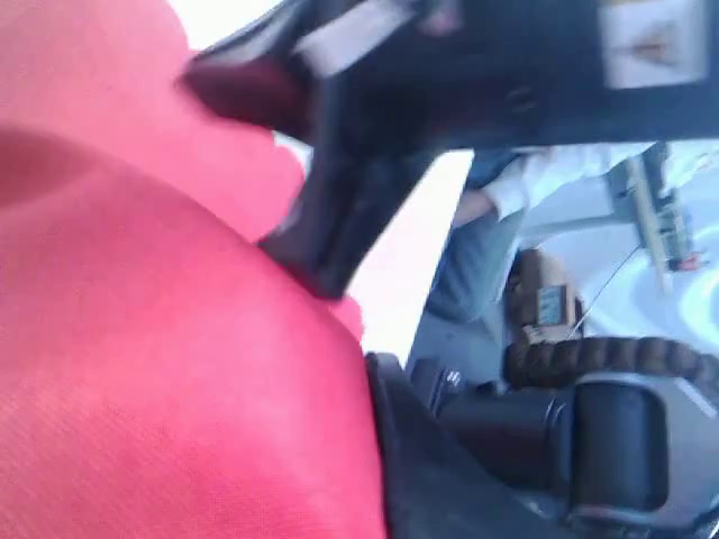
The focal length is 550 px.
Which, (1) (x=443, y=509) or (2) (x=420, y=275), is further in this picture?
(2) (x=420, y=275)

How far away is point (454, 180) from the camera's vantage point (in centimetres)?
58.5

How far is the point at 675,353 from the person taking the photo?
0.58 metres

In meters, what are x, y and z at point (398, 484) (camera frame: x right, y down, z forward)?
(0.005, 0.030, 0.070)

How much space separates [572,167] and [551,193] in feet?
0.29

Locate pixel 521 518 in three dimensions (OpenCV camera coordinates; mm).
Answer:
(18, 31, 63)

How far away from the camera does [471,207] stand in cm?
111.0

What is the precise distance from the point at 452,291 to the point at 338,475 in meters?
1.05

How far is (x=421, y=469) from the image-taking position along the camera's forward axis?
74 mm

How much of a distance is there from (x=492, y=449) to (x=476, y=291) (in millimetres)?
699

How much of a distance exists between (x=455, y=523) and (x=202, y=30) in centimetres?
30.7

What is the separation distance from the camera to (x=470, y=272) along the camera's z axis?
1.10m

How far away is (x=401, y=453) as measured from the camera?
0.255 ft

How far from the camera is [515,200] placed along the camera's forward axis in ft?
3.65

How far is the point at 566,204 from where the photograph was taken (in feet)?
3.78

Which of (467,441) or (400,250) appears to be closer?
(467,441)

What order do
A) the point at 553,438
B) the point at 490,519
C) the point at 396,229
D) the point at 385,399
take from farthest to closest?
1. the point at 396,229
2. the point at 553,438
3. the point at 385,399
4. the point at 490,519
